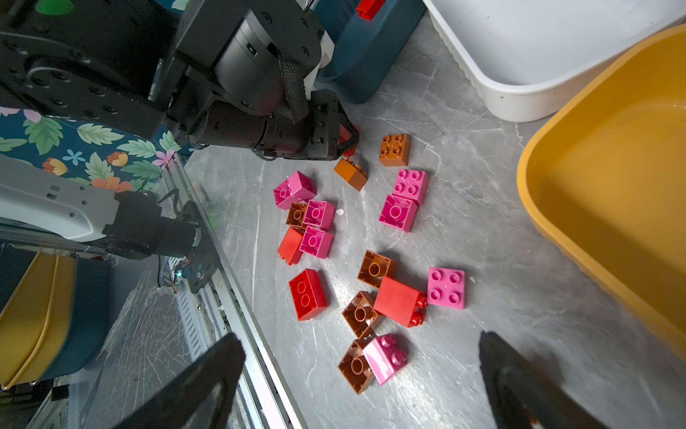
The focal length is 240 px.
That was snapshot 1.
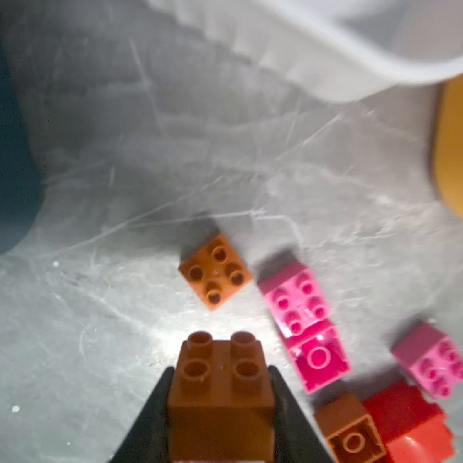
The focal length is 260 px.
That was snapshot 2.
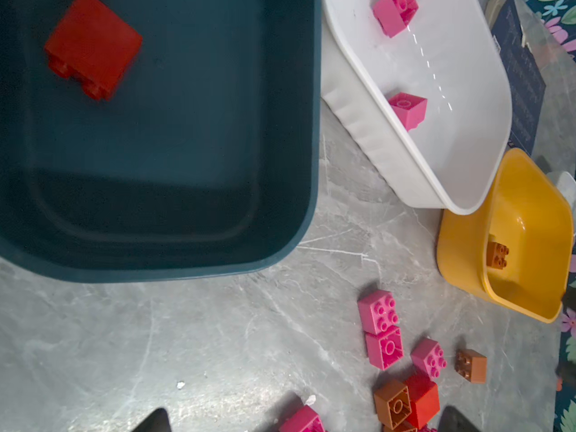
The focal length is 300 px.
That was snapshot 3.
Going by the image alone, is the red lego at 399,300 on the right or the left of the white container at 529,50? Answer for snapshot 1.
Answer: left
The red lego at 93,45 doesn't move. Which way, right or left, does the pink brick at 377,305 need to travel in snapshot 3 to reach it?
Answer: left
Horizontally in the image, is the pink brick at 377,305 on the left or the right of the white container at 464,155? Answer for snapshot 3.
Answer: left
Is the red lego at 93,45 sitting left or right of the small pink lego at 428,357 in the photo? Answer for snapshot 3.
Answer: left
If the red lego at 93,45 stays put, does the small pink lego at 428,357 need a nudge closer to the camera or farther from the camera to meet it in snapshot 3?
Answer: closer
